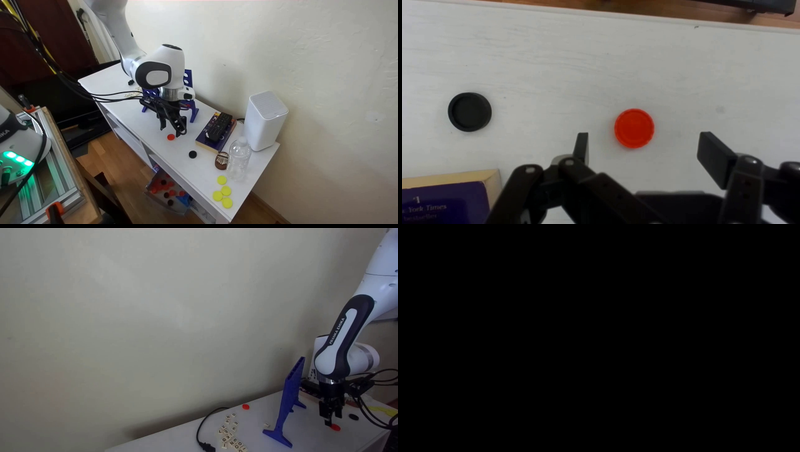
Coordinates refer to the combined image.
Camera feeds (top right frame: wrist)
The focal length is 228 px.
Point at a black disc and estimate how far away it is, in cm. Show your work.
Position in the image: (469, 112)
Endpoints: (448, 113), (491, 110)
Apparent size = √((491 - 448)² + (113 - 110)²) = 43 px
Actual size ≈ 3.3 cm
Depth = focal length × actual size / apparent size = 228 × 3.3 / 43 = 17.5 cm
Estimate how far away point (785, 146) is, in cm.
18.8
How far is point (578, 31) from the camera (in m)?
0.183
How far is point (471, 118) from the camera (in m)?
0.184
